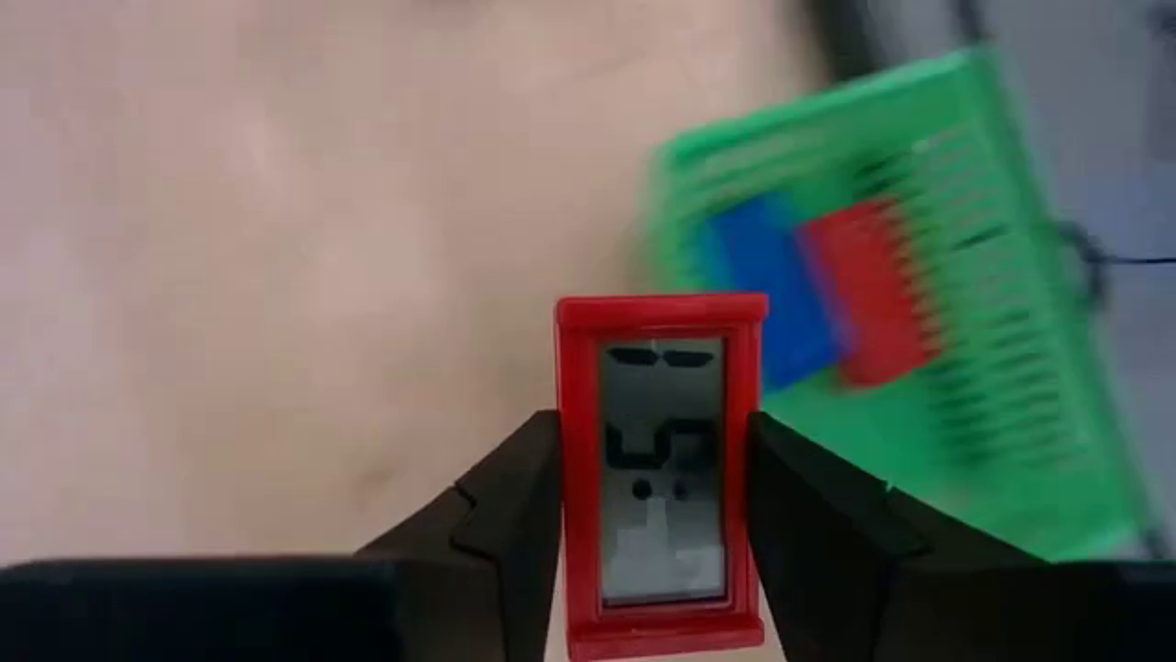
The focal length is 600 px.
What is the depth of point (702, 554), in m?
0.10
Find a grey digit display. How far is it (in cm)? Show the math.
Location: (664, 561)
Opposite edges: (661, 341), (663, 602)
Size in the image = √((663 - 661)² + (602 - 341)²) = 261 px
Actual size ≈ 4.4 cm
Depth = focal length × actual size / size in the image = 600 × 4.4 / 261 = 10.1 cm
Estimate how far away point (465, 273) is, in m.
0.19
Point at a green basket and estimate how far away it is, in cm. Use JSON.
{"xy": [985, 433], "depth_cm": 20.5}
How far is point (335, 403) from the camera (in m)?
0.18
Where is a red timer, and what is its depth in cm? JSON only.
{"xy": [658, 352], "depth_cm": 10.0}
